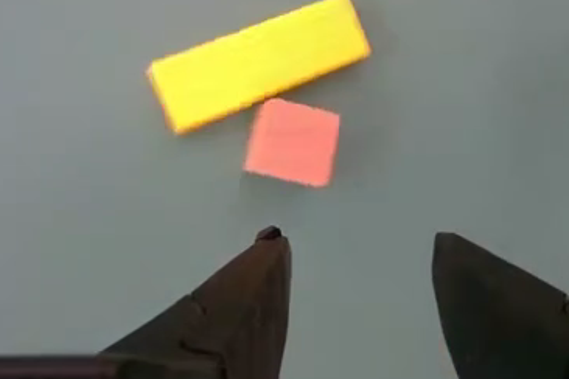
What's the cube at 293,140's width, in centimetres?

3.5 cm

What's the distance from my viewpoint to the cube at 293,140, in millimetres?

200 mm

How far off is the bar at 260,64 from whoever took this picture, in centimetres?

20.6 cm

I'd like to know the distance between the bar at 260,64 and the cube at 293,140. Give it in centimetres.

3.5 cm

